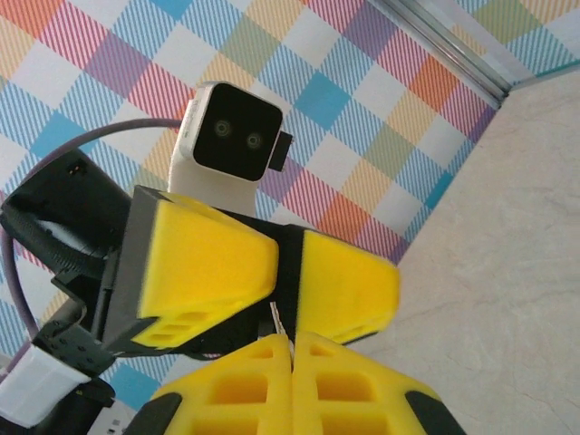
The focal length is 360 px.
Query: Based on this photo, what's the distance between the point at (x=60, y=125) and the point at (x=530, y=77) in cm?
Result: 90.0 centimeters
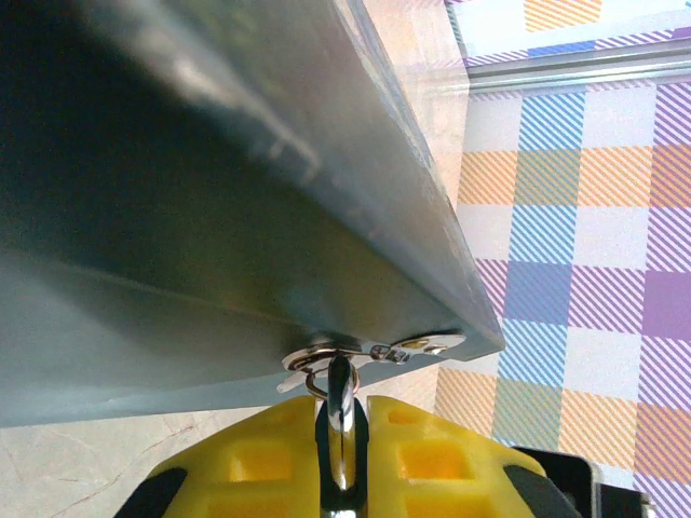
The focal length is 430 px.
Query: Based on this photo, what's the distance between the point at (x=482, y=214) and the point at (x=454, y=387) in cm?
Result: 27.7 centimeters
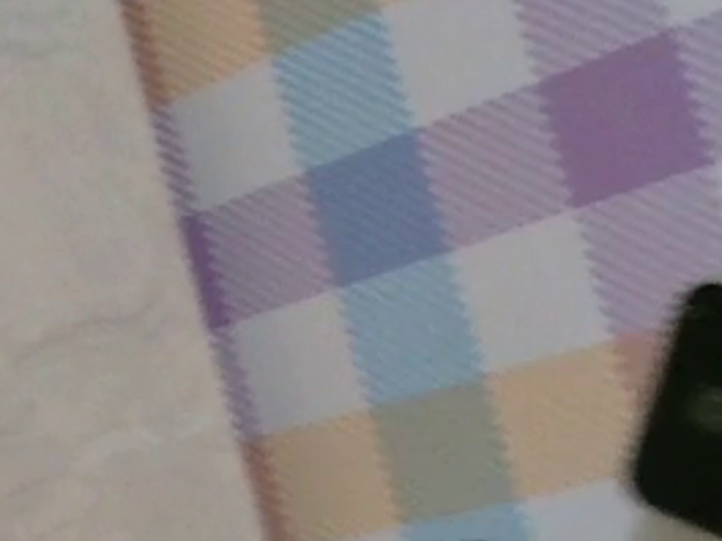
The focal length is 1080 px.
Query: Based on this photo, what's the distance between the point at (x=302, y=468) and the point at (x=28, y=452) in cm?
Result: 28.6 centimeters
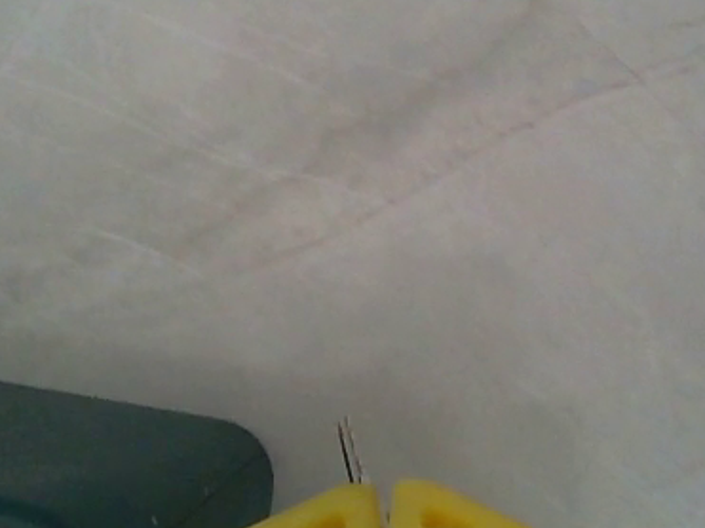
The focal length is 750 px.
Query: Based on this photo, what's the distance between the key seen at (x=348, y=451) and the point at (x=276, y=361) in cm?
Result: 2.2 centimeters
